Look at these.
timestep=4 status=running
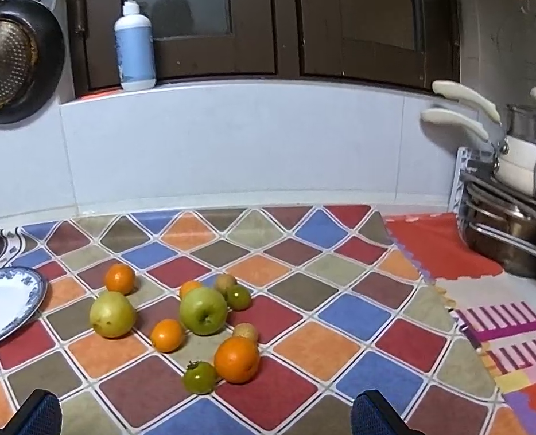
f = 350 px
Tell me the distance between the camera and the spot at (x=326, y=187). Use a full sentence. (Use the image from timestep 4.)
The distance from the camera to the spot at (x=326, y=187) is 628mm.

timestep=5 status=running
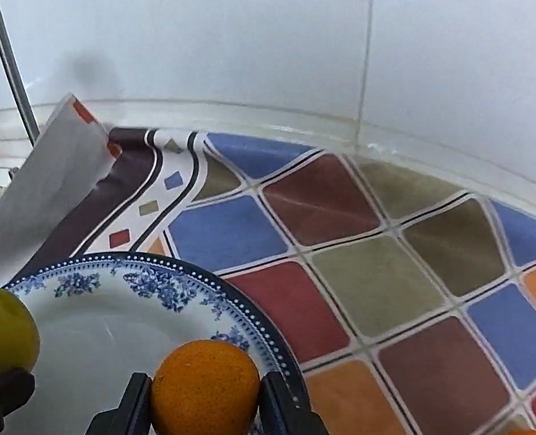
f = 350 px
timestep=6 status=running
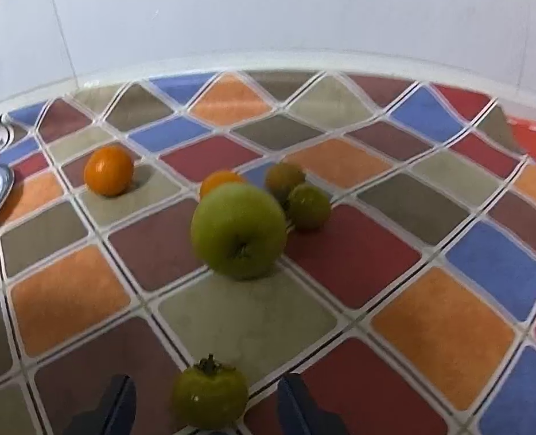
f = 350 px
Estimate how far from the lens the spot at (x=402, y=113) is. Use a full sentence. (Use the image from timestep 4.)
The camera depth at the spot at (x=402, y=113) is 596mm.

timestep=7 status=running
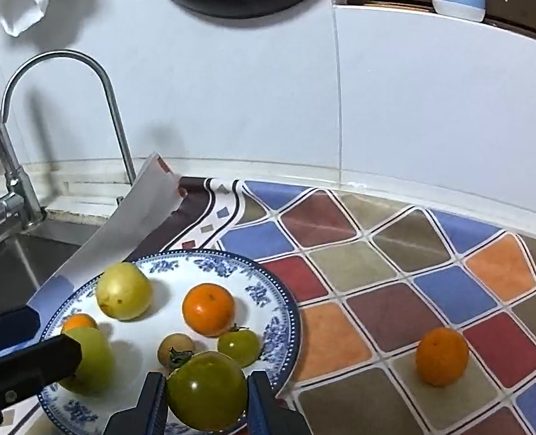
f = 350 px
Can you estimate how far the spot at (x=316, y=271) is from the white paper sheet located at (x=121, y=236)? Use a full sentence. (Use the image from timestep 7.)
A string stretched from the white paper sheet located at (x=121, y=236) to the spot at (x=316, y=271) would measure 215mm.

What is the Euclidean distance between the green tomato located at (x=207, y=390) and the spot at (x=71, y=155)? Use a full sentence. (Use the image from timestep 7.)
The straight-line distance between the green tomato located at (x=207, y=390) and the spot at (x=71, y=155) is 570mm.

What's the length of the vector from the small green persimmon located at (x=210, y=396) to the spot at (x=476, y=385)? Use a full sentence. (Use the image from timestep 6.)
The actual distance between the small green persimmon located at (x=210, y=396) and the spot at (x=476, y=385) is close to 127mm.

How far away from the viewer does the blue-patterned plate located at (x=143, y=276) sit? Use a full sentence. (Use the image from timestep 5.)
From the lens, the blue-patterned plate located at (x=143, y=276) is about 191mm away.

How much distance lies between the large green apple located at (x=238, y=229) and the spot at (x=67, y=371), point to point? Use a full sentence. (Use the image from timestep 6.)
The large green apple located at (x=238, y=229) and the spot at (x=67, y=371) sit about 110mm from each other.

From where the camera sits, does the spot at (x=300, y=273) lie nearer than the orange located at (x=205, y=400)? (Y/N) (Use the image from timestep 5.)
N

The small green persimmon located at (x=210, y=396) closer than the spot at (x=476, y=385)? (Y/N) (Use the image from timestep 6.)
Y

